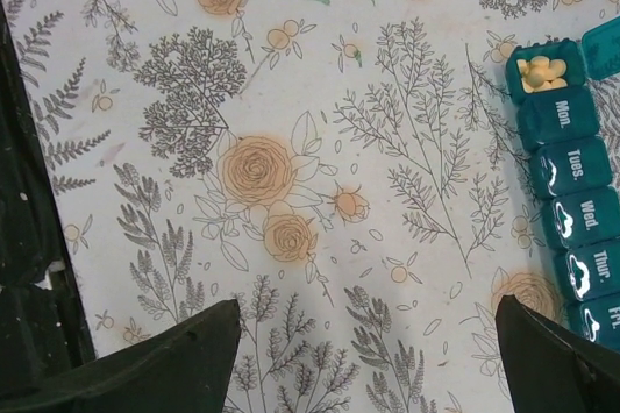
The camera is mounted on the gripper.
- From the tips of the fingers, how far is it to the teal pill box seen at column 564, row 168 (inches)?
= 6.2
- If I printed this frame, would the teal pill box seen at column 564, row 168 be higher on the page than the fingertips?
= yes
